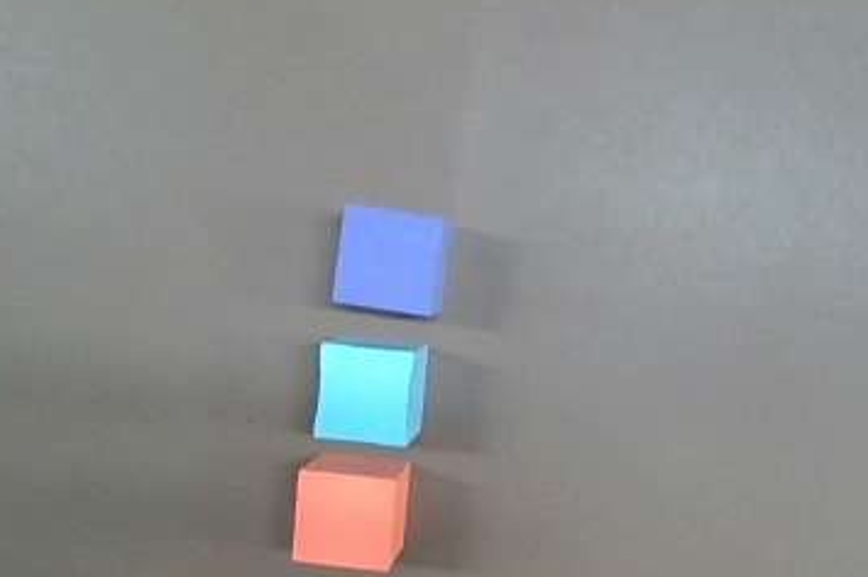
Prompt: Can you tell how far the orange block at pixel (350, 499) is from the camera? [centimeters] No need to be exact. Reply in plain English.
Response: The depth is 59 centimetres.

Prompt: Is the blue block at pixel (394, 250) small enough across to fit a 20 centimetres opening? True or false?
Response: true

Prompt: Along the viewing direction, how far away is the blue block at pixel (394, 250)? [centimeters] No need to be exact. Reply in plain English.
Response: Around 57 centimetres.

